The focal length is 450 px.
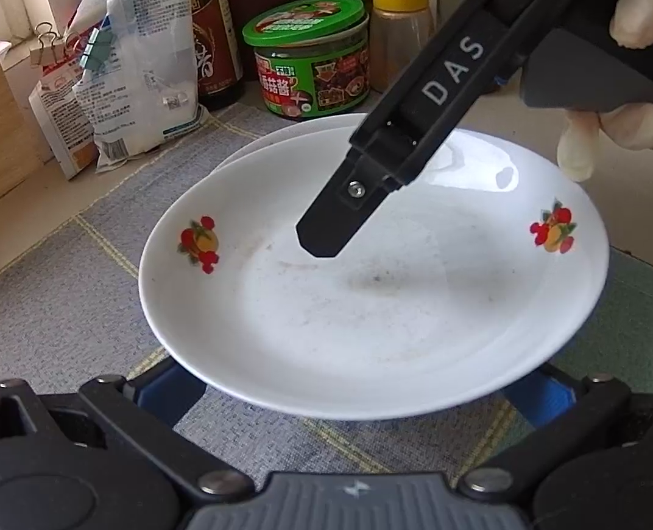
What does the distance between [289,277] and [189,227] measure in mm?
45

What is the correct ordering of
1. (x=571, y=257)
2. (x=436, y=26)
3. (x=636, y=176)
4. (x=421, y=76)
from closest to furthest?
(x=421, y=76) → (x=571, y=257) → (x=636, y=176) → (x=436, y=26)

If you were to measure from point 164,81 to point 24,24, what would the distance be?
0.791 feet

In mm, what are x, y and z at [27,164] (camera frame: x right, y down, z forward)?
(-216, -68, 272)

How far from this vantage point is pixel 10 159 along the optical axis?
263 mm

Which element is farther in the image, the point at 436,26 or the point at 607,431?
the point at 436,26

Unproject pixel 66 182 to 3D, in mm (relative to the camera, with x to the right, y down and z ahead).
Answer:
(-229, -68, 351)

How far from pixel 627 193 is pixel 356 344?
9.50 inches

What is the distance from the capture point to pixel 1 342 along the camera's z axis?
0.243 meters

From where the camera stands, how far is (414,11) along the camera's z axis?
32.2cm

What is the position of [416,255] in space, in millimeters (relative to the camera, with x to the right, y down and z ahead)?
(35, -3, 178)

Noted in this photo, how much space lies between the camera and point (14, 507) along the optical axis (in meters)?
0.049

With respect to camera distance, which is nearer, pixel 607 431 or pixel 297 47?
pixel 607 431

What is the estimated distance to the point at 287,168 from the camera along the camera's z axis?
7.99 inches

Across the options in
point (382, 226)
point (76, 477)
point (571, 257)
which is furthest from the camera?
point (382, 226)

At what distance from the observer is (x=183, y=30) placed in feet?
1.021

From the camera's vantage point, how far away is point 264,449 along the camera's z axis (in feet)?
0.616

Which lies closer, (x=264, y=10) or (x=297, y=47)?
(x=297, y=47)

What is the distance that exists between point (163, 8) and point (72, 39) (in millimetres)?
95

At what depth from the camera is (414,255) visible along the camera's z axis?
178mm

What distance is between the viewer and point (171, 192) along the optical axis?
0.316 meters

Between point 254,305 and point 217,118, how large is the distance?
0.260 meters

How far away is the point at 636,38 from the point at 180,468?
0.513 ft
